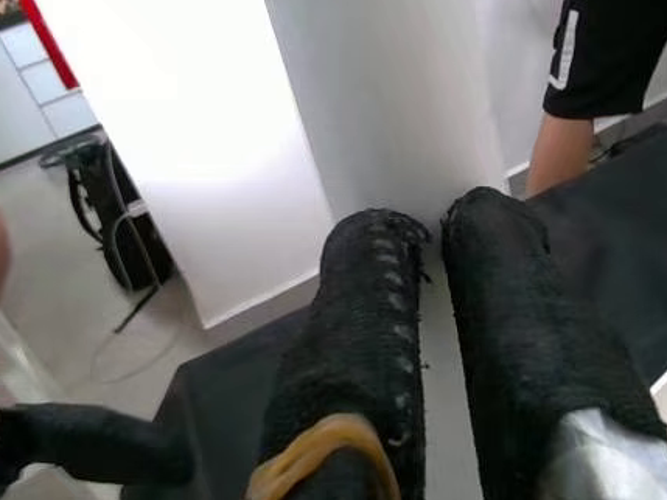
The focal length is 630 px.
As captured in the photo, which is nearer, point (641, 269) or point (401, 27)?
point (401, 27)

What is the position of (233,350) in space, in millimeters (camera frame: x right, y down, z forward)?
(-56, 58, 371)

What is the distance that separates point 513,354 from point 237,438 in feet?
0.89

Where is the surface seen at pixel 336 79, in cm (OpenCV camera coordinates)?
(0.1, -2.5, 9.3)

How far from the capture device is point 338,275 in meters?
0.07

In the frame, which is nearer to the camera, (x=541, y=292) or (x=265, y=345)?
(x=541, y=292)

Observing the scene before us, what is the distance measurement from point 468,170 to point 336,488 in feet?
0.17

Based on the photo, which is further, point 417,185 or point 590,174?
point 590,174

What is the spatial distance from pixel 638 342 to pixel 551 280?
0.799ft

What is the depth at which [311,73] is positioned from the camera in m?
0.10

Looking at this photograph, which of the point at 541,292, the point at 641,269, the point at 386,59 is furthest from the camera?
the point at 641,269

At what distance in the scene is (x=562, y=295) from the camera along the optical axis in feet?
0.21

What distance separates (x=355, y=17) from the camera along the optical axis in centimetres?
8.7

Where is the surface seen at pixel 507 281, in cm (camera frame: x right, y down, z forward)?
(1.9, 0.4, 6.8)

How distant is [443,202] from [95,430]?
0.633 ft

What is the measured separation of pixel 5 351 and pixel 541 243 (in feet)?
3.29

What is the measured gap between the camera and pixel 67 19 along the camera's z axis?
42.31 inches

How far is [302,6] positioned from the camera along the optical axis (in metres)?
0.09

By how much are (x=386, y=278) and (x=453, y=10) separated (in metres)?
0.04

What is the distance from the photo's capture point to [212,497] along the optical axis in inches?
11.34

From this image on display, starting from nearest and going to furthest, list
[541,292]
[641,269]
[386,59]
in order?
[541,292]
[386,59]
[641,269]

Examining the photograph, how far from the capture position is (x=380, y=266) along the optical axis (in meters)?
0.07

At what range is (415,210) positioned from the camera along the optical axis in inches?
3.88
